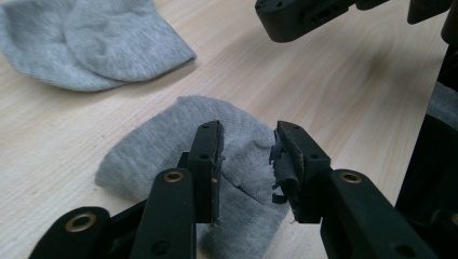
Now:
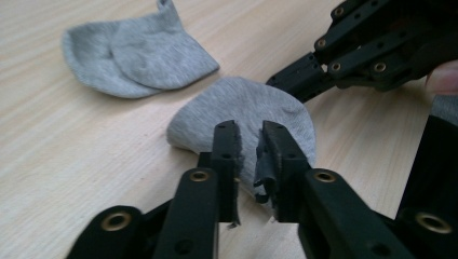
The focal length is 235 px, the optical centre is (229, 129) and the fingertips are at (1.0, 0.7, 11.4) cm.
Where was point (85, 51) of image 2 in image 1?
[31, 32]
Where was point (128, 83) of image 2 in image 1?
[83, 73]
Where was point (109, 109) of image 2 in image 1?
[60, 104]
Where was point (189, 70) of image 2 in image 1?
[158, 60]
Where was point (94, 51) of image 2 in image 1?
[43, 32]
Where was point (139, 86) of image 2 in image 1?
[97, 77]
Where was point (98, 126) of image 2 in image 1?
[45, 125]
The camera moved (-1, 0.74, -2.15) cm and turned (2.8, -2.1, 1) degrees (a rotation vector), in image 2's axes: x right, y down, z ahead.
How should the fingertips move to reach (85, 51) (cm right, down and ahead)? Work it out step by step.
In image 1: (31, 32)
Lens distortion: small
With the camera's turn undone = (31, 32) rotated by (-2.8, 2.1, -1) degrees = (47, 51)
Disparity in x = 47 - 85 = -38 px
Pixels from centre = 47 - 229 = -182 px
Depth = (focal length * move right - pixels from centre * move ahead) / disparity = (235 * (-1) - (-182) * (-2.15)) / (-38) = (-235 - 391.3) / (-38) = -626.3 / (-38) = 16.5 cm
Right of the camera ≈ -10.2 cm
Down from the camera ≈ -5.6 cm
From the fingertips = (right, down, depth) - fingertips = (-10.2, -5.6, 16.5) - (1.0, 0.7, 11.4) = (-11.2, -6.3, 5.1) cm
Would the fingertips close on that exact spot? no
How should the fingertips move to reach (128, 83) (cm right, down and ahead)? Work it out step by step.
In image 1: (83, 73)
Lens distortion: small
With the camera's turn undone = (83, 73) rotated by (-2.8, 2.1, -1) degrees = (95, 88)
Disparity in x = 95 - 128 = -33 px
Pixels from centre = 95 - 229 = -134 px
Depth = (focal length * move right - pixels from centre * move ahead) / disparity = (235 * (-1) - (-134) * (-2.15)) / (-33) = (-235 - 288.1) / (-33) = -523.1 / (-33) = 15.9 cm
Right of the camera = (x - centre x) * depth / focal length = (128 - 229) * 15.9 / 235 = -6.8 cm
Down from the camera = (y - centre y) * depth / focal length = (83 - 129) * 15.9 / 235 = -3.1 cm
From the fingertips = (right, down, depth) - fingertips = (-6.8, -3.1, 15.9) - (1.0, 0.7, 11.4) = (-7.8, -3.8, 4.5) cm
Would the fingertips close on that exact spot? no
